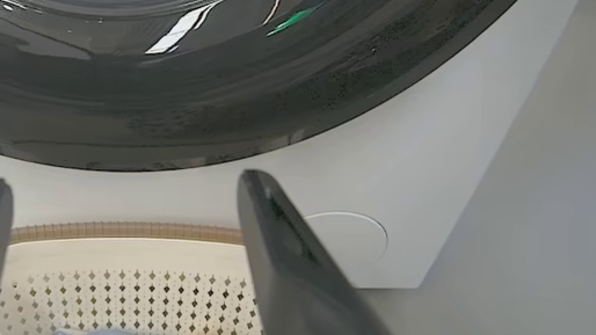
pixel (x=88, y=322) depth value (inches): 18.5
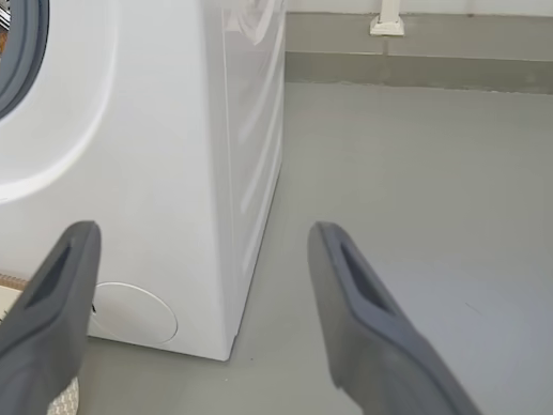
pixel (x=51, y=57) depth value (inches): 15.5
